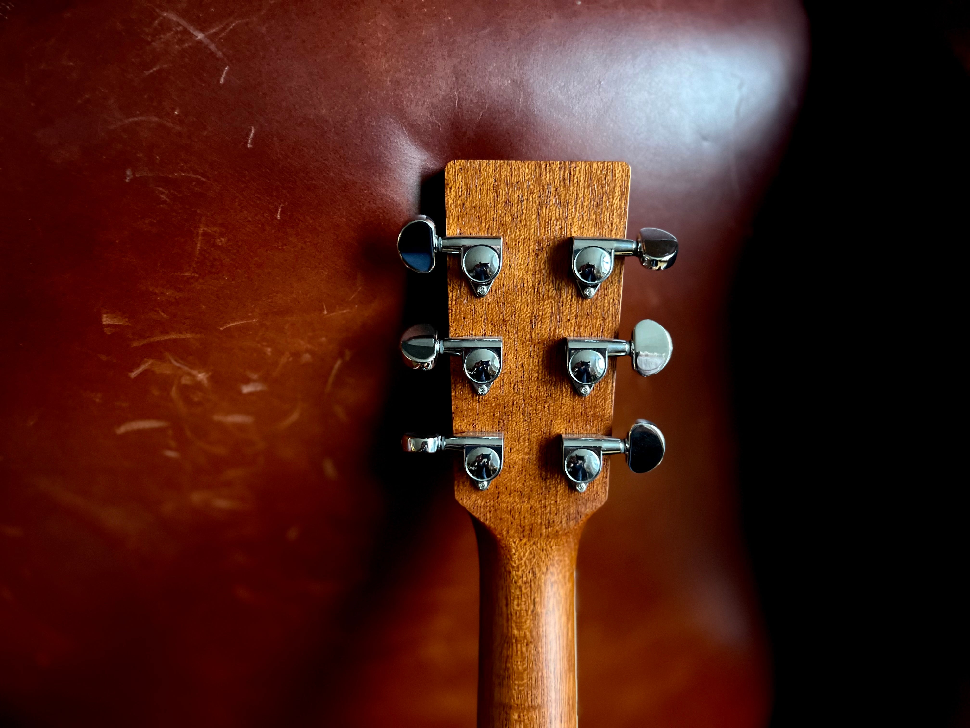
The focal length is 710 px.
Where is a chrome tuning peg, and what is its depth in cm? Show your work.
Pixel: (607, 250)
Edge pixels: (571, 268), (676, 242)
Apparent size = sqrt((676 - 571)^2 + (268 - 242)^2) = 108 px
Physical size: about 4.4 cm
Distance = focal length * physical size / apparent size = 710 * 4.4 / 108 = 28.9 cm
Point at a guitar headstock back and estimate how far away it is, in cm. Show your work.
Pixel: (532, 329)
Edge pixels: (530, 536), (538, 163)
Apparent size = sqrt((538 - 530)^2 + (536 - 163)^2) = 373 px
Physical size: about 15.9 cm
Distance = focal length * physical size / apparent size = 710 * 15.9 / 373 = 30.3 cm
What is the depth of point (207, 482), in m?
0.354
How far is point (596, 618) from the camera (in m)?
0.382
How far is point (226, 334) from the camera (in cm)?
34.2
